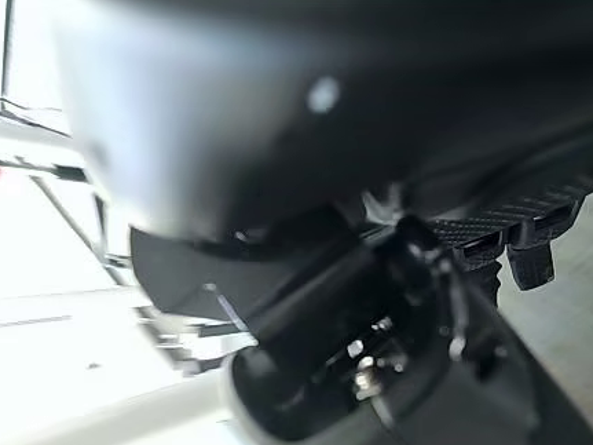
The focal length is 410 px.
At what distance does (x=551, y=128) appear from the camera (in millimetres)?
61

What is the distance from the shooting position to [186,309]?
0.251ft

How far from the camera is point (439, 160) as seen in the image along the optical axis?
0.208 feet

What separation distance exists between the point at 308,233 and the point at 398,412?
32 mm

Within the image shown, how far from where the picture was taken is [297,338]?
0.069 m

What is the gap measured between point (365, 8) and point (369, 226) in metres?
0.033

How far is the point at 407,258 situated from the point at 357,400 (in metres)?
0.025

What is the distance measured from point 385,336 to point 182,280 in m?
0.037

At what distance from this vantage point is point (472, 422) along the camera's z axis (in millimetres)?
56

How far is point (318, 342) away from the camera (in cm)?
7.0

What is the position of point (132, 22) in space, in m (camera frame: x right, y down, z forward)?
(-0.018, -0.023, 0.054)

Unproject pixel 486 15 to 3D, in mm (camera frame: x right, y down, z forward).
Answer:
(23, -24, 50)

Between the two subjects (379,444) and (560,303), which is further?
(560,303)

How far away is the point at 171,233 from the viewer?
69 mm

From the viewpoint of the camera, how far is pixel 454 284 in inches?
2.58

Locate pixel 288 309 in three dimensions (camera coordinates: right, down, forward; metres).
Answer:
(-0.001, 0.015, 0.069)

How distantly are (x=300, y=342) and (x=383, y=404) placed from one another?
17 millimetres

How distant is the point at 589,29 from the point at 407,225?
36mm

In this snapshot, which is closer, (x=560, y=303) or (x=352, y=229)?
(x=352, y=229)

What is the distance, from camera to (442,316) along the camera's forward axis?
0.208ft

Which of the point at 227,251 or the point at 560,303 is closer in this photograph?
the point at 227,251
